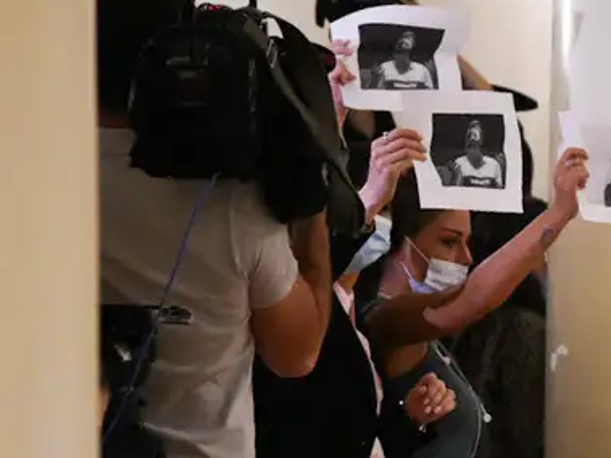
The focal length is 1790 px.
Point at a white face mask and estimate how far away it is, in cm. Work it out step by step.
Pixel: (437, 274)
Edges: (403, 270), (466, 274)
Size in pixels = √((466 - 403)² + (274 - 270)²) = 63 px
Physical size ≈ 13.2 cm
Depth = focal length × physical size / size in pixels = 1790 × 13.2 / 63 = 375.0 cm
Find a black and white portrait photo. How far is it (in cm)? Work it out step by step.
Pixel: (400, 54)
Edges: (347, 66), (466, 34)
Size in pixels = √((466 - 347)² + (66 - 34)²) = 123 px
Physical size ≈ 24.3 cm
Depth = focal length × physical size / size in pixels = 1790 × 24.3 / 123 = 353.6 cm
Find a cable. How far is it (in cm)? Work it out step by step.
Pixel: (160, 307)
Edges: (105, 442), (215, 174)
Size in pixels = √((215 - 105)² + (442 - 174)²) = 290 px
Physical size ≈ 46.6 cm
Depth = focal length × physical size / size in pixels = 1790 × 46.6 / 290 = 287.6 cm
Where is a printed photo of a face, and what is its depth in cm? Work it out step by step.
Pixel: (399, 57)
Edges: (357, 55), (434, 58)
Size in pixels = √((434 - 357)² + (58 - 55)²) = 77 px
Physical size ≈ 15.2 cm
Depth = focal length × physical size / size in pixels = 1790 × 15.2 / 77 = 353.4 cm
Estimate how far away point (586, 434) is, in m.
4.049
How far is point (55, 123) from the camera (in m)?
2.316
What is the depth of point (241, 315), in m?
3.064
